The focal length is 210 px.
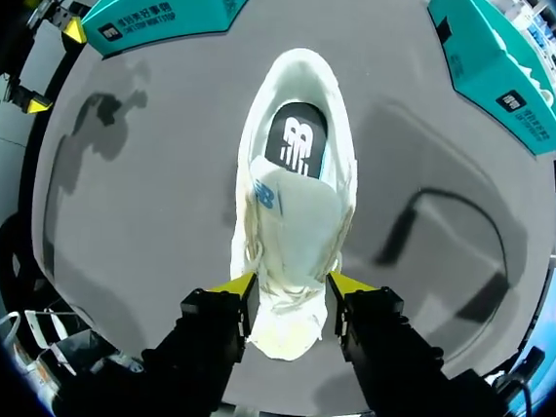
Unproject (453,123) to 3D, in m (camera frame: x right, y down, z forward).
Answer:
(0.268, -0.129, 0.212)

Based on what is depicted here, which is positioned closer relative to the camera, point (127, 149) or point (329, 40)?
point (329, 40)

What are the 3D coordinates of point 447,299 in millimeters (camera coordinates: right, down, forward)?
(250, 142, 210)

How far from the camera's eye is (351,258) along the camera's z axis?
22.4cm

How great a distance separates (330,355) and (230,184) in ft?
0.85

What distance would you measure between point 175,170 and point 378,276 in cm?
28.8

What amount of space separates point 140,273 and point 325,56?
40.8cm

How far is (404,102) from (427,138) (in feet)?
0.20

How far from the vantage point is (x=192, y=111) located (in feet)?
0.79

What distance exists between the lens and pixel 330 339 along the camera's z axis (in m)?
0.22

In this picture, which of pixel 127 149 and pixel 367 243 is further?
pixel 127 149

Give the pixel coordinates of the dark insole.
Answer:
[297, 140]

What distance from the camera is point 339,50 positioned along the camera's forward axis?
227 millimetres

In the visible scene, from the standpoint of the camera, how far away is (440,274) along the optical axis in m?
0.21

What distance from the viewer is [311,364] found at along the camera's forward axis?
224mm

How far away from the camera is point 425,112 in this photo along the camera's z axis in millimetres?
217

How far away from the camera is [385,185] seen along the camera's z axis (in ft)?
0.73

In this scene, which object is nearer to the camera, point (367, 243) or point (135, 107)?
point (367, 243)
